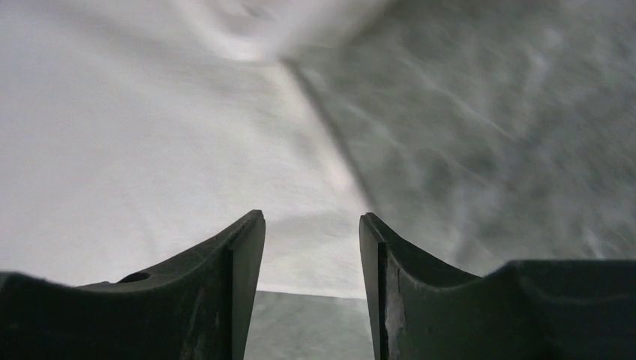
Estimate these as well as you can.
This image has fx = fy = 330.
The range from the camera to the spot at (0, 243) is thirty-seven centimetres.
The depth gap between the spot at (560, 223) and the farther spot at (312, 301) is seven centimetres.
The photo places the spot at (532, 235) at a depth of fifteen centimetres.
The scene depth at the spot at (527, 40) is thirteen centimetres.
Between the spot at (582, 247) and the spot at (244, 110), the one that lies farther from the camera is the spot at (244, 110).
The spot at (244, 110) and the spot at (532, 235) are seventeen centimetres apart.
Measured point to point, the spot at (560, 223) and the spot at (0, 243) are fifty-three centimetres apart.
